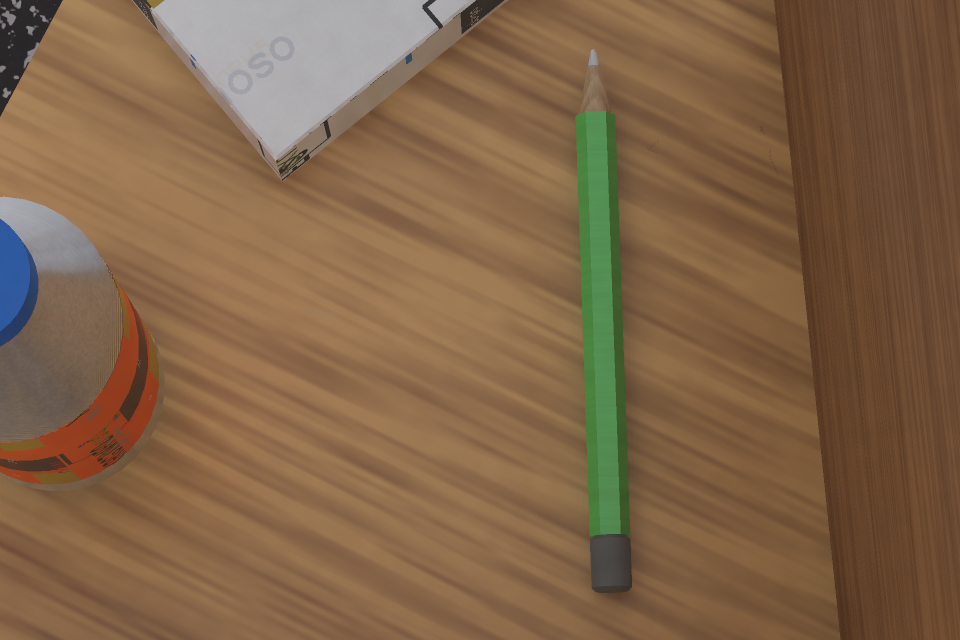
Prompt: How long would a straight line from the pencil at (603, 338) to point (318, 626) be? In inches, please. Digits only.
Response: 4.1

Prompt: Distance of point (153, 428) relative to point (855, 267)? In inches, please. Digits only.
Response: 8.1

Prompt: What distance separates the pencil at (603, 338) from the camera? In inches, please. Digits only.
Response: 34.0

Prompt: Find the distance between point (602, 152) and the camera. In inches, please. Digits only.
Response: 34.4

